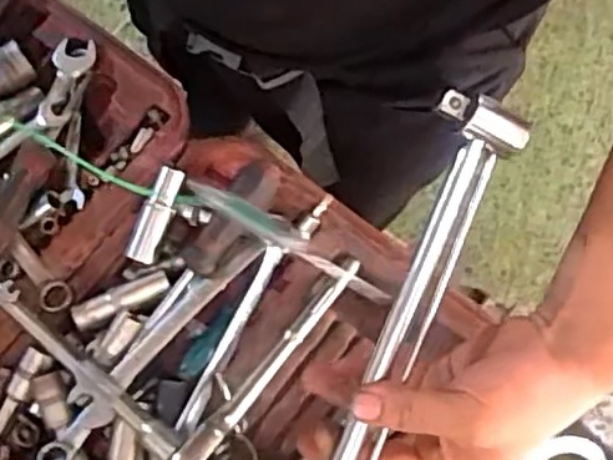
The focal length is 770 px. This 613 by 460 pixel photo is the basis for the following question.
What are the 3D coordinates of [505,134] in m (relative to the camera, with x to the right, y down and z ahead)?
(0.109, -0.053, 0.428)

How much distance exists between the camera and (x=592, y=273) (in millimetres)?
420

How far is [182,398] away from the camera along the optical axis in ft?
1.901

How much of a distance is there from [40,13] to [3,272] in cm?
24.2

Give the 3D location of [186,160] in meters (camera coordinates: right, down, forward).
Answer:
(-0.103, -0.060, 0.654)

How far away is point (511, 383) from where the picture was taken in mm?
402

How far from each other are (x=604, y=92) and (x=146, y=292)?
3.884 feet

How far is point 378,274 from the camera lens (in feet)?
2.055

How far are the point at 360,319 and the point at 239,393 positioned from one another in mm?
123

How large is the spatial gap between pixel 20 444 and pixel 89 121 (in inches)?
10.65

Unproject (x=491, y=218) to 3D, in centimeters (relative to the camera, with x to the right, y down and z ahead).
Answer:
(34.0, -2.2, 143.3)

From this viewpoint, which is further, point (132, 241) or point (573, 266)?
point (132, 241)

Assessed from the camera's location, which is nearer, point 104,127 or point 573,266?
point 573,266

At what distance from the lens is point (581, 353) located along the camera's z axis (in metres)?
0.409

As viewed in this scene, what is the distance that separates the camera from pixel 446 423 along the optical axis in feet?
1.308

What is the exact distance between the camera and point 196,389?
1.905 feet

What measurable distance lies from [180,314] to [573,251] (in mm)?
298

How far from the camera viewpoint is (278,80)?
20.86 inches

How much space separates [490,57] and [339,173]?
22.7 centimetres

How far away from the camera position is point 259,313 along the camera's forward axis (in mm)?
617
